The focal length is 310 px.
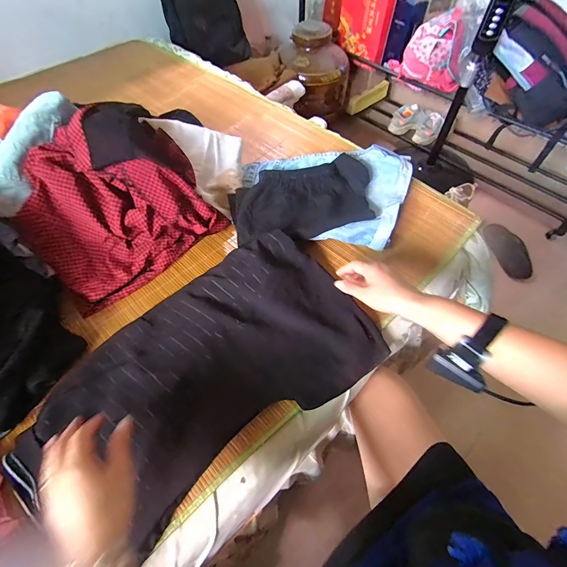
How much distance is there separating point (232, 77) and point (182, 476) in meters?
1.047

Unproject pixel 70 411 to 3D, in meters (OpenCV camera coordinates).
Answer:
(-0.294, 0.177, 0.431)

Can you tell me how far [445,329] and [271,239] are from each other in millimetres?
307

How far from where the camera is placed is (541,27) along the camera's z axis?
1045 mm

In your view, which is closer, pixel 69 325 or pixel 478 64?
pixel 69 325

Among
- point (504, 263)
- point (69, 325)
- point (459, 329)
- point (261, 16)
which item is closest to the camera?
point (459, 329)

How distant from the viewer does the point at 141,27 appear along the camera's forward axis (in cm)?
122.4

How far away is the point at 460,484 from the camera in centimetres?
41.5

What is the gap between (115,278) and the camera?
0.558 meters

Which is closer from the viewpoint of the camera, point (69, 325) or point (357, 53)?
point (69, 325)

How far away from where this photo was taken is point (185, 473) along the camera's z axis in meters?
0.405

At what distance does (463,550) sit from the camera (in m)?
0.256

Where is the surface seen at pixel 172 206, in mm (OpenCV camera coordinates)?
(-191, -133, 536)

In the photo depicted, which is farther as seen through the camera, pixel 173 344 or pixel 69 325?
pixel 69 325

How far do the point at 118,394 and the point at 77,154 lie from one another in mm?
388

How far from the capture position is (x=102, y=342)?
515 mm

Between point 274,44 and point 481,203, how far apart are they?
1299mm

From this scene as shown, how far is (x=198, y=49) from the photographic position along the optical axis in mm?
1319

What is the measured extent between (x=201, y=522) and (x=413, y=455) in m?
0.300

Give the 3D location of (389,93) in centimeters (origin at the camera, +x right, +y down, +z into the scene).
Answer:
(66.0, -117.9, 193.6)

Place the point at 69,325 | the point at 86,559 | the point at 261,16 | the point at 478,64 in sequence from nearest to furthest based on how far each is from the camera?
the point at 86,559
the point at 69,325
the point at 478,64
the point at 261,16

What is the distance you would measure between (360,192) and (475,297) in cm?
33.6

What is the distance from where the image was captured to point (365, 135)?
1.723 meters
